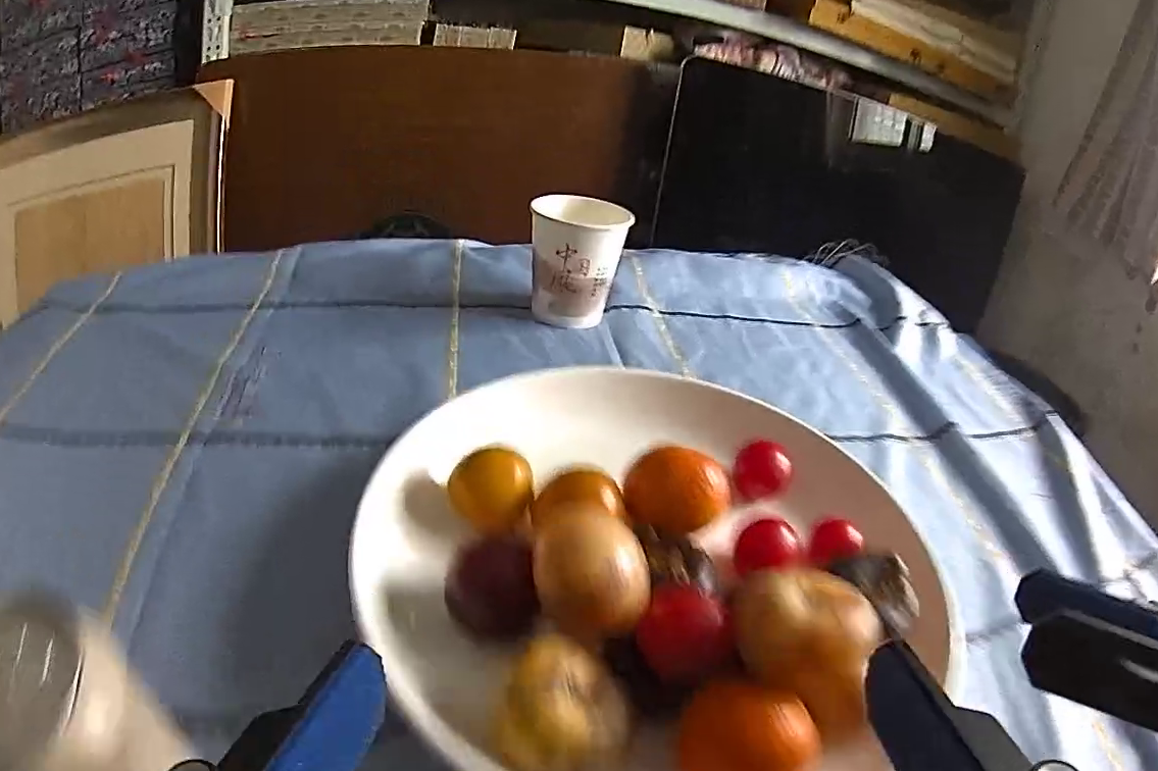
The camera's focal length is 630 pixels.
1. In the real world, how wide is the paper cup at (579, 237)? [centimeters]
About 6.0cm.
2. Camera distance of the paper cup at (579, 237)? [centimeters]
About 39.9cm.
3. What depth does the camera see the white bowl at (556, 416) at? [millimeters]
About 323mm.
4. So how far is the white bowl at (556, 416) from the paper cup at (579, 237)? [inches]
About 5.9in.
